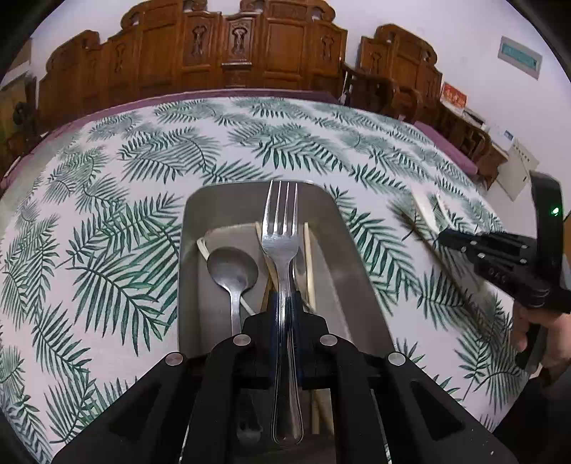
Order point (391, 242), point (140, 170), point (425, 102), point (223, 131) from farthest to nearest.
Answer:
1. point (425, 102)
2. point (223, 131)
3. point (140, 170)
4. point (391, 242)

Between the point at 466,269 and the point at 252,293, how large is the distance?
0.292m

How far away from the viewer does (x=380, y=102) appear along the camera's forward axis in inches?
26.99

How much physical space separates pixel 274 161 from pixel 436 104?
1648mm

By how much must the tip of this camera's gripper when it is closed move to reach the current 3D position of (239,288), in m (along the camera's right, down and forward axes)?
(-0.036, 0.001, 0.038)

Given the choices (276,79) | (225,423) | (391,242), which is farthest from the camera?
(276,79)

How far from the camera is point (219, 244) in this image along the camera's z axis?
0.201m

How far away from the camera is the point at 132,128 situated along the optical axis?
35.0 cm

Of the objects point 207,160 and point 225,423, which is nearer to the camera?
point 225,423

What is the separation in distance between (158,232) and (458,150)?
1.501 metres

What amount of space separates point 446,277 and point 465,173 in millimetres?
1083

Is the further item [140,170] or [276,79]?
[276,79]

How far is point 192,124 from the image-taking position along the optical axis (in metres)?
0.366

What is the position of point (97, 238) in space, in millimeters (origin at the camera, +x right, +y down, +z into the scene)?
(-213, -4, 182)

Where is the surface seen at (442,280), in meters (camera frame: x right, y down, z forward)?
(0.192, 0.046, 0.215)

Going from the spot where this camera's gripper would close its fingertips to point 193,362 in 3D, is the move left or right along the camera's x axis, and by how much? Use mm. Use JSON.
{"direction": "left", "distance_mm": 34}

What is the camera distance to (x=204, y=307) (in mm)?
163

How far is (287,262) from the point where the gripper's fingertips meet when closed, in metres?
0.028

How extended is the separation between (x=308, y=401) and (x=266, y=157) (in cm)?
30.3

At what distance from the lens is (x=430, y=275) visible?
8.55 inches

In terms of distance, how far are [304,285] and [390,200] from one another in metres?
0.198

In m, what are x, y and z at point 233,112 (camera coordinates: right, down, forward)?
(-0.115, -0.291, 0.418)

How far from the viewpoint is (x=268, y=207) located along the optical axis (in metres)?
0.166

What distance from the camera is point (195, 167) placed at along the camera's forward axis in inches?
10.77

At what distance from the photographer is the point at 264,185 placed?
0.617 feet

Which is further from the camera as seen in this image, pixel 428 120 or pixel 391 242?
pixel 428 120

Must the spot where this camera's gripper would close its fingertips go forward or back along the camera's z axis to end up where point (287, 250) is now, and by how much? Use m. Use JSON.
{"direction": "forward", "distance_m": 0.024}
